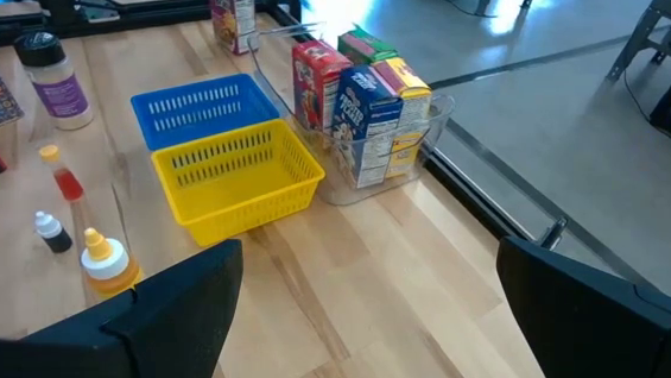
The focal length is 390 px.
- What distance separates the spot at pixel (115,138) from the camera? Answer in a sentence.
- The picture puts the spot at pixel (115,138) at a depth of 0.50 m.
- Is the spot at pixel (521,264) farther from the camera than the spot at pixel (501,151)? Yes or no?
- No.
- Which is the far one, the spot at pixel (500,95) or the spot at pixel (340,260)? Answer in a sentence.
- Between the spot at pixel (500,95) and the spot at pixel (340,260), the greater distance from the camera belongs to the spot at pixel (500,95).
